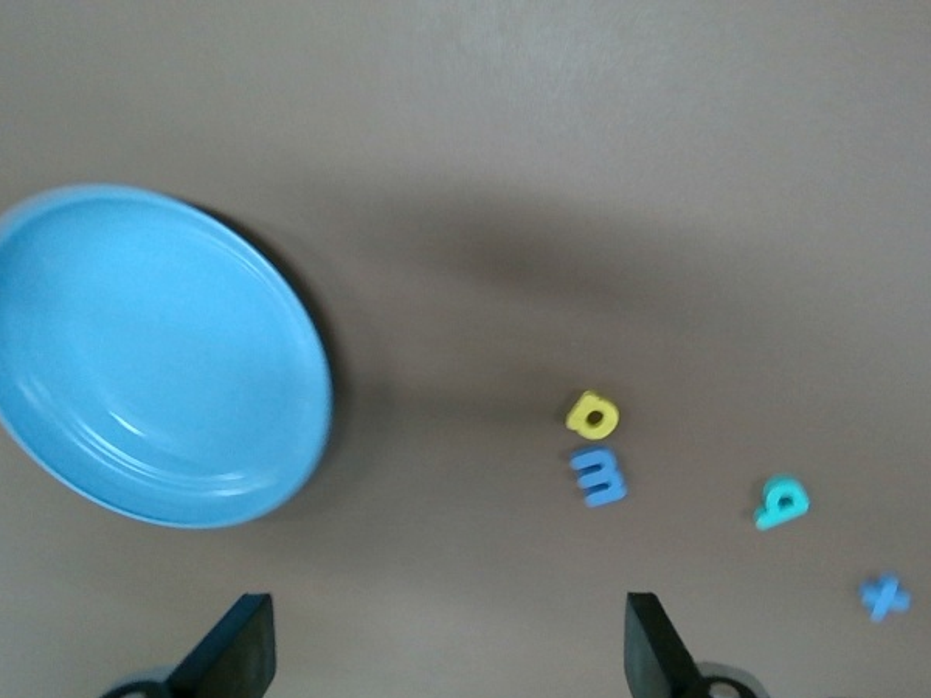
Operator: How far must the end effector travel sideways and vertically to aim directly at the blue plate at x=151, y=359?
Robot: 18.4 cm left, 5.8 cm up.
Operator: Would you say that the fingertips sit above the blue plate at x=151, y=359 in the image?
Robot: No.
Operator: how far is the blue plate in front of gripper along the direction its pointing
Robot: Approximately 18.5 cm.
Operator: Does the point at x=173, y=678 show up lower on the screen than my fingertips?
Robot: Yes.
